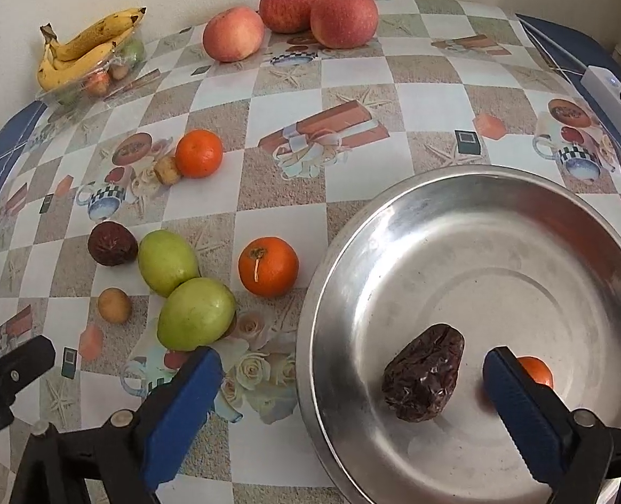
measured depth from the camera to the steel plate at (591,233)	15.9 cm
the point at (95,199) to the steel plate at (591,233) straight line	41.5 cm
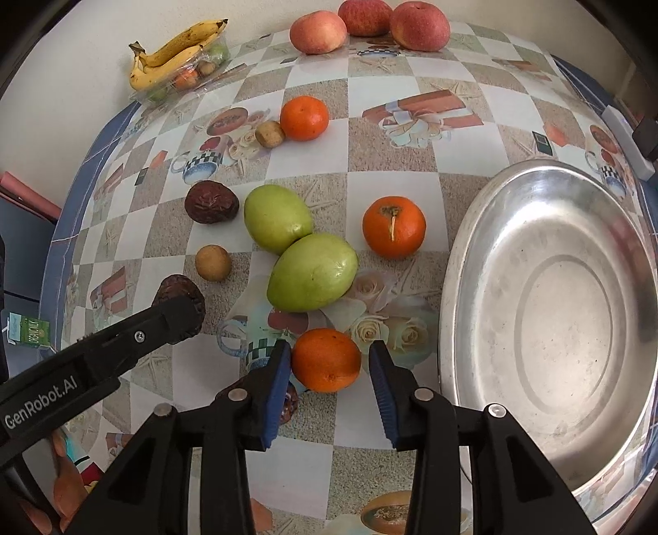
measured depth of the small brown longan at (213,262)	15.2 cm
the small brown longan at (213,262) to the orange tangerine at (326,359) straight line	9.8 cm
